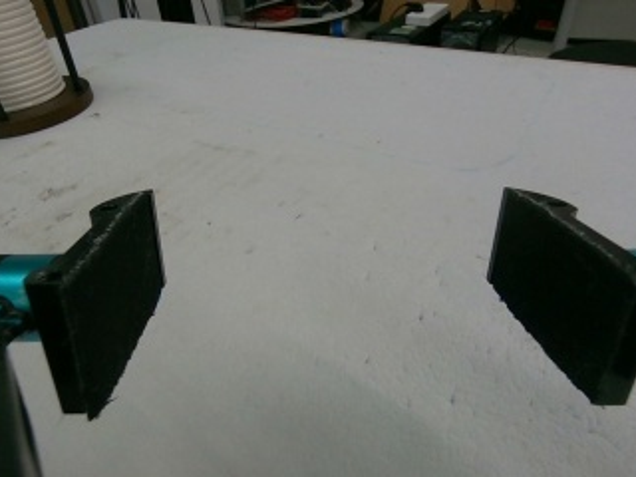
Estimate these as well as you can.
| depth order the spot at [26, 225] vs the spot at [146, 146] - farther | The spot at [146, 146]. |
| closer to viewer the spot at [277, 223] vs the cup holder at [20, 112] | The spot at [277, 223]. |
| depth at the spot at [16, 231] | 215 millimeters. |
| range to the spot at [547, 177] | 227 millimeters. |
